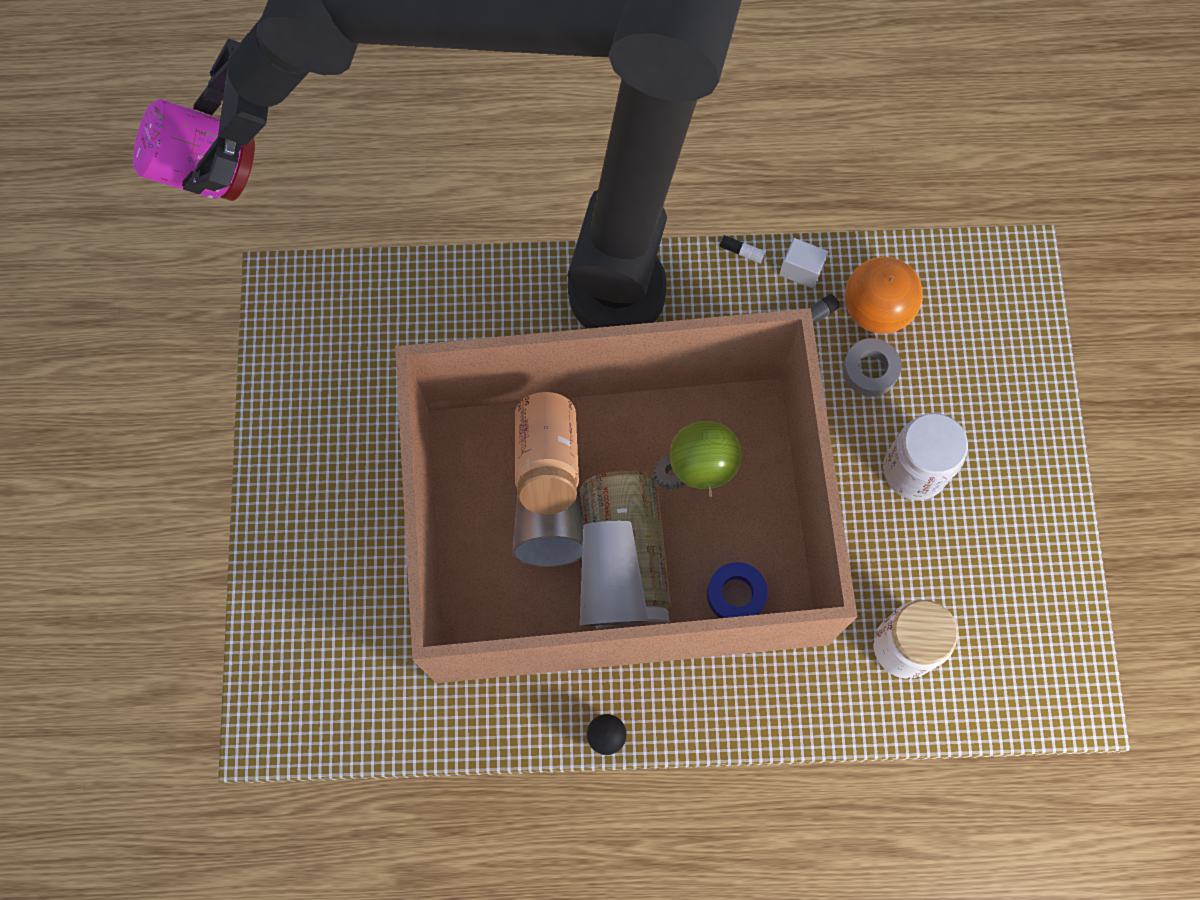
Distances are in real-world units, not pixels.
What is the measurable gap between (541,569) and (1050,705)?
0.531m

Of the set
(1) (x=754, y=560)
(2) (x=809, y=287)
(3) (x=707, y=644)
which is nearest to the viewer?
(3) (x=707, y=644)

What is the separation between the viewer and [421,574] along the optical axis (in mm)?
1249

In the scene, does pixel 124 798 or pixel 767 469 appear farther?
pixel 124 798

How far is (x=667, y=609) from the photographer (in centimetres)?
138.8

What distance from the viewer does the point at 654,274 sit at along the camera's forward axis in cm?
146.1

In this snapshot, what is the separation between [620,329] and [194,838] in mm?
1325

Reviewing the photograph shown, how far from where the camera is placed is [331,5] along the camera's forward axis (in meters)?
1.118

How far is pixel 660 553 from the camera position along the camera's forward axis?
1.343 meters

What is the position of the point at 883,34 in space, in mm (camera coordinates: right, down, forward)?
(542, -794, 2591)

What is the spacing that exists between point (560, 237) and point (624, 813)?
102.1 cm

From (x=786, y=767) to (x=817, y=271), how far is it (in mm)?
1027

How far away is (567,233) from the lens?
2475 millimetres

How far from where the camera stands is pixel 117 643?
2263 mm

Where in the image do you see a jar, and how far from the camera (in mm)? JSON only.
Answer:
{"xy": [183, 147], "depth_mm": 1384}

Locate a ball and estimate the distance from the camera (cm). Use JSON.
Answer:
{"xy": [606, 734], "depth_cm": 131.6}

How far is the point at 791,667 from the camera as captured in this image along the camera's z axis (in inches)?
54.05

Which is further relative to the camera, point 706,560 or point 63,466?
point 63,466

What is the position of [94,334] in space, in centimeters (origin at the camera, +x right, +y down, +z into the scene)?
(-90.4, -20.7, 242.4)
